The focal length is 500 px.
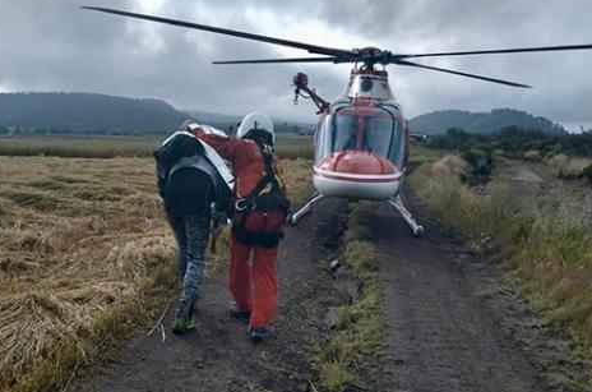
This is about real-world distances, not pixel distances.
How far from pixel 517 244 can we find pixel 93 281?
692 centimetres

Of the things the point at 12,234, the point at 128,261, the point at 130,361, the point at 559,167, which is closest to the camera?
the point at 130,361

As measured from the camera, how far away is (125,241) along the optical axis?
26.2 ft

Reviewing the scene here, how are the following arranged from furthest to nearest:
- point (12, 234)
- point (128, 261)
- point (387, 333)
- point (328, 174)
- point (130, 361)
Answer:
point (328, 174), point (12, 234), point (128, 261), point (387, 333), point (130, 361)

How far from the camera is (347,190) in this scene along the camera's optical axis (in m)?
9.55

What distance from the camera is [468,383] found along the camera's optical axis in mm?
4338

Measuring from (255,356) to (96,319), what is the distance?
1.54 meters

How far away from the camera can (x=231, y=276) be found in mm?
5392

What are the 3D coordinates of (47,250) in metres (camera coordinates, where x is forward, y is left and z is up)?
(7.53, 3.85, -0.85)

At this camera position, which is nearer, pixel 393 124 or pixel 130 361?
pixel 130 361

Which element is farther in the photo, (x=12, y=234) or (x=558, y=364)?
(x=12, y=234)

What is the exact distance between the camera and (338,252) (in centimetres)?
904

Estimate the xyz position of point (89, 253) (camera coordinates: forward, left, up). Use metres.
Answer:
(7.36, 3.11, -0.86)

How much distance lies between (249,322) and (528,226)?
6.43 m

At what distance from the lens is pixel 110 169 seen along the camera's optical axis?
804 inches

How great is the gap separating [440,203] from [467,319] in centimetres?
889

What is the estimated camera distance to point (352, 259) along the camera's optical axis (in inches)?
320

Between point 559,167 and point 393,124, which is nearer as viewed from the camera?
point 393,124

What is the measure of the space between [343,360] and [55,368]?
2.42m

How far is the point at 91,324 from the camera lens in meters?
4.53

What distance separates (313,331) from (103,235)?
482 cm

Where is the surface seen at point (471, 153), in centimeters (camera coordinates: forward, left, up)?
(3912, -1358, 331)

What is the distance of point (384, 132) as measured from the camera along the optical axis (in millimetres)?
10567
